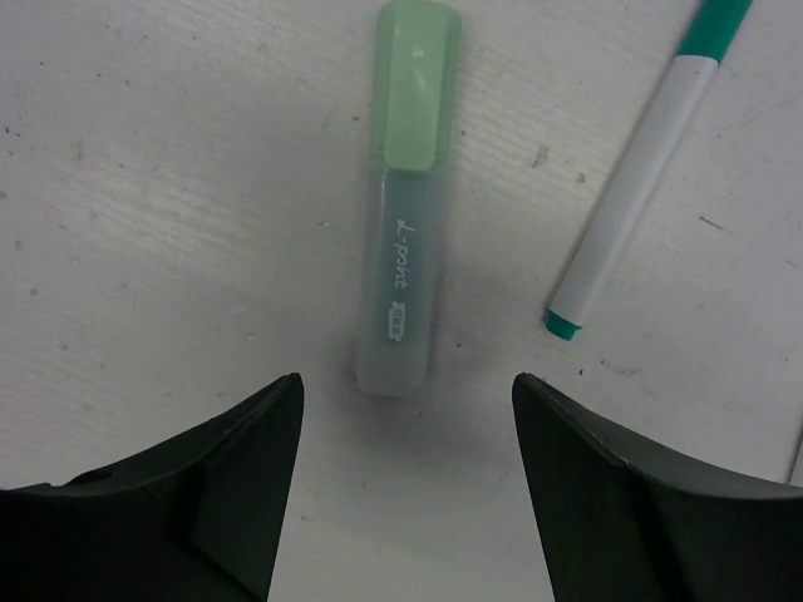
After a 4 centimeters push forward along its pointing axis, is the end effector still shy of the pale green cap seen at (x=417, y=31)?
yes
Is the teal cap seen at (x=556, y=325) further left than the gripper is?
no
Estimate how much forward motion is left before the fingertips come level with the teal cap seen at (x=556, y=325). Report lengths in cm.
roughly 2.0 centimeters
